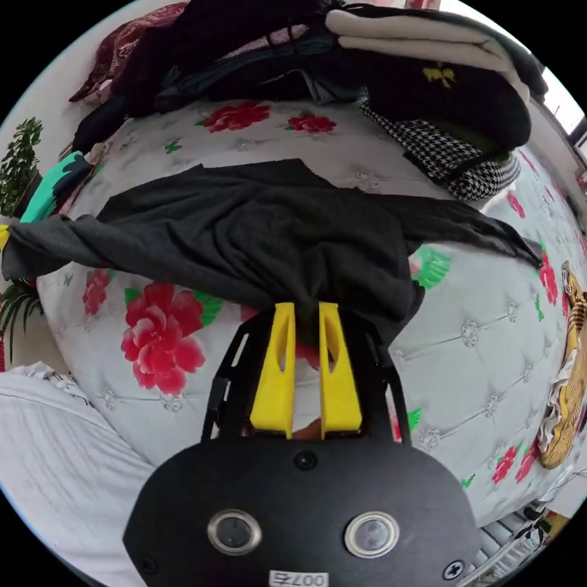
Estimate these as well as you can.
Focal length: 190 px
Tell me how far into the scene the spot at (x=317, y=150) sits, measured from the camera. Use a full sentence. The range from the camera to the spot at (x=317, y=150) is 0.231m.
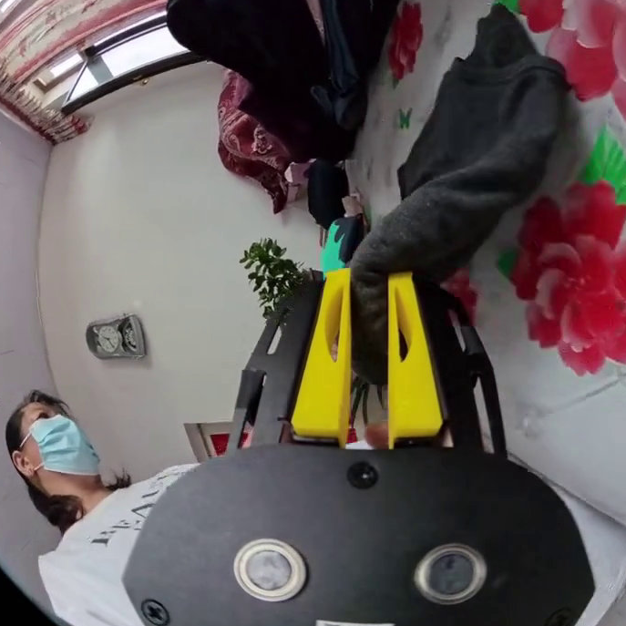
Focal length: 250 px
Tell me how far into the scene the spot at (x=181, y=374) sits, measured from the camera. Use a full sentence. The range from the camera to the spot at (x=181, y=374) is 1.526m.
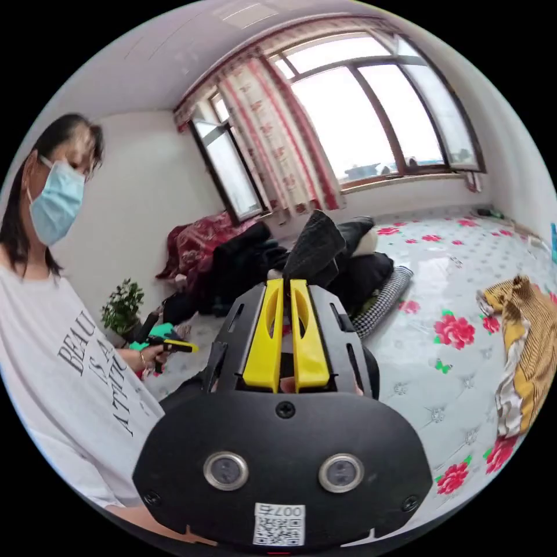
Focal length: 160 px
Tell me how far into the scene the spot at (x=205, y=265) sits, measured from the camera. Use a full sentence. The range from the camera to the spot at (x=205, y=265) is 0.695m.
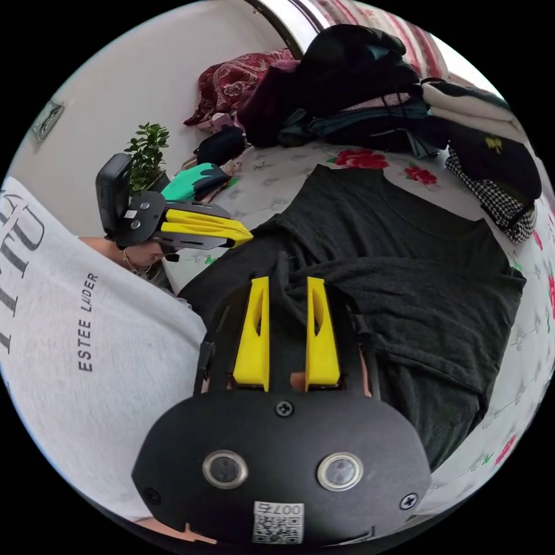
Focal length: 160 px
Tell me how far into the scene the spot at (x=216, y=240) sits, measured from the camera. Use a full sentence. The range from the camera to the spot at (x=216, y=240) is 0.156m.
